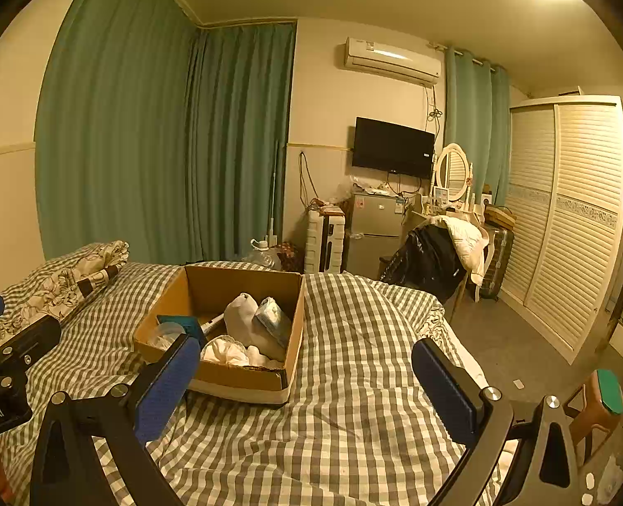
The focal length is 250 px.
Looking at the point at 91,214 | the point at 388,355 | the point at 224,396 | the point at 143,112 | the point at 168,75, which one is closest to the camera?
the point at 224,396

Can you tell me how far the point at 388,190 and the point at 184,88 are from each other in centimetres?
202.8

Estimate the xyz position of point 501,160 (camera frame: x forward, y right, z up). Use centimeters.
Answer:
(195.9, 196.1, 98.1)

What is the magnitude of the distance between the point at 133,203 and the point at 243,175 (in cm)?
103.1

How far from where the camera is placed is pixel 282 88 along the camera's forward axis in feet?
6.209

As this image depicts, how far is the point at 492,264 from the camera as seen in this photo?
1.934m

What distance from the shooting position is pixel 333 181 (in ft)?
6.976

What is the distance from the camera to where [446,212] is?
1.923 meters

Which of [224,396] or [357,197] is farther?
[357,197]

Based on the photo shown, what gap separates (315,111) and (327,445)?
2.250m

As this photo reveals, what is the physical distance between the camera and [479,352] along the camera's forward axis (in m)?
1.348

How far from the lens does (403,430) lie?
0.214m

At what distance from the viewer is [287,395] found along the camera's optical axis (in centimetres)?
29.8

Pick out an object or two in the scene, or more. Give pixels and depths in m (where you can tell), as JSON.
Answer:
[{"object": "box", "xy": [241, 378], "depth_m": 0.266}, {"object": "stool", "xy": [600, 404]}]

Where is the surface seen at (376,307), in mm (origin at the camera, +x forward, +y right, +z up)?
(422, 113, -92)

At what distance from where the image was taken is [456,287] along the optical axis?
115.0 centimetres

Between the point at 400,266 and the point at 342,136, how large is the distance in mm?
1320

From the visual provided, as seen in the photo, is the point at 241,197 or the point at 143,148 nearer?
the point at 143,148
